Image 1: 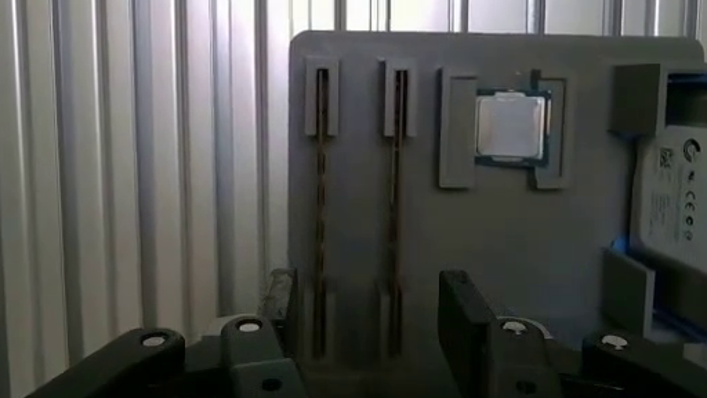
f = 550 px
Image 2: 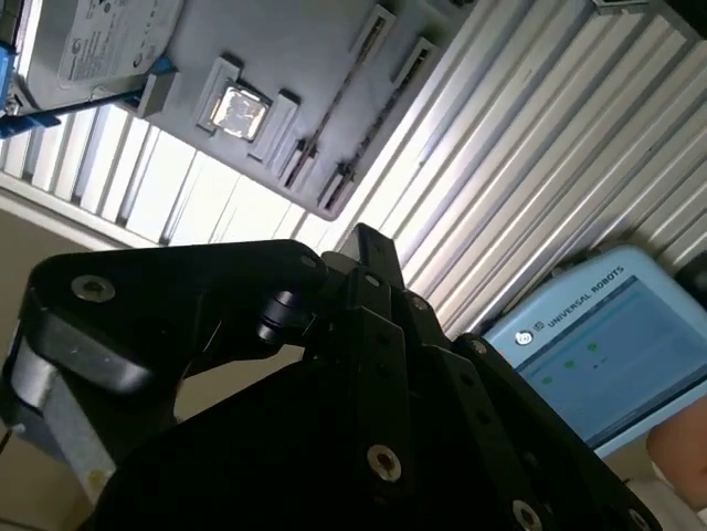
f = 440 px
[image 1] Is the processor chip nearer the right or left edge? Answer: right
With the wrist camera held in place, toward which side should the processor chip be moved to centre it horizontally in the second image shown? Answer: right
